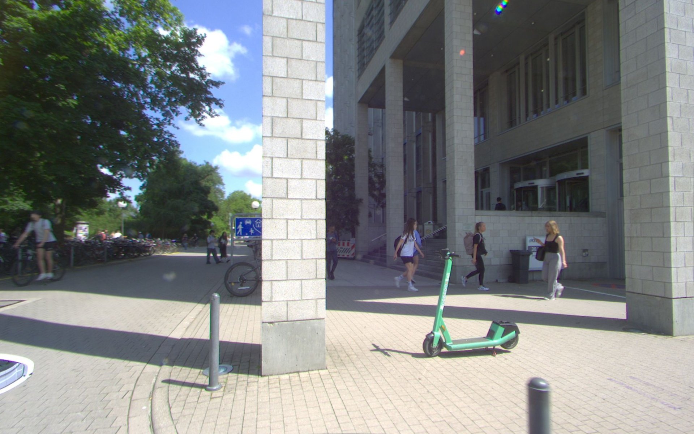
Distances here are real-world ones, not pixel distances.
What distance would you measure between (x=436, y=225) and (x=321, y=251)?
19.6m

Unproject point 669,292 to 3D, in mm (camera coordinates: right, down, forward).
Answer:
(4409, 905, 4860)

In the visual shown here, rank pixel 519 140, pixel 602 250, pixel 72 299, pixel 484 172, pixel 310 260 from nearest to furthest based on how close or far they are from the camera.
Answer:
pixel 310 260
pixel 72 299
pixel 602 250
pixel 519 140
pixel 484 172

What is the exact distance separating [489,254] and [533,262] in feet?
4.65

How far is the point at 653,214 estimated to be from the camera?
16.5ft

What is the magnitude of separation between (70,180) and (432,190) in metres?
20.1

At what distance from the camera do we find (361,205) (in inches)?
819

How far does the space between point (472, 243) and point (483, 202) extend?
10697mm

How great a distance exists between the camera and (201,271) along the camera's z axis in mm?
13805

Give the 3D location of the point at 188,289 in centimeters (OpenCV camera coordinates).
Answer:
(-398, 159, 891)

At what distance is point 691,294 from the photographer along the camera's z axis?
4.83 m

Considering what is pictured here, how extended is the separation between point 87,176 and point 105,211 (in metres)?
41.7

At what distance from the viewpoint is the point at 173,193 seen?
148ft

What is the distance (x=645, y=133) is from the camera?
515 cm

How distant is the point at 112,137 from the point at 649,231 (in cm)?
1648

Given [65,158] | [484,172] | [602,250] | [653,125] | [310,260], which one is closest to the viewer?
[310,260]

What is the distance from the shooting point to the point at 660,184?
196 inches

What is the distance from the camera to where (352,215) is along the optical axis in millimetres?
20599

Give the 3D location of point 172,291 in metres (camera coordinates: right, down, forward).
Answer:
(-4.20, 1.57, 8.53)

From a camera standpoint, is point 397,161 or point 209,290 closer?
point 209,290

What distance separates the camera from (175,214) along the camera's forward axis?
43897 millimetres

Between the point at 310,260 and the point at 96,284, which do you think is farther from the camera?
the point at 96,284

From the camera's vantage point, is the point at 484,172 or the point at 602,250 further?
the point at 484,172
